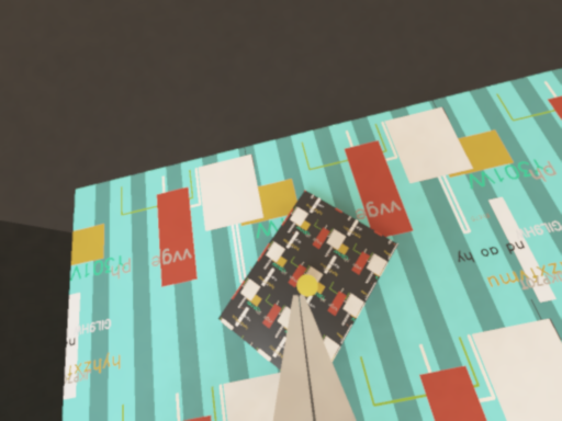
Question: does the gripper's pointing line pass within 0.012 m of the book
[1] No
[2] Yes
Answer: 1

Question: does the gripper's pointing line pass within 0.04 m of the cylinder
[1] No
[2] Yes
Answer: 2

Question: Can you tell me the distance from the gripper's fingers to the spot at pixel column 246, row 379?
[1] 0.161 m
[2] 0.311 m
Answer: 1

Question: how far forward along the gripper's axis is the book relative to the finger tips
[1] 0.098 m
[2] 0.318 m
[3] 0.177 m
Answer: 1

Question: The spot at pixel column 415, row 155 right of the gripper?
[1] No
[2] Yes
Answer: 2

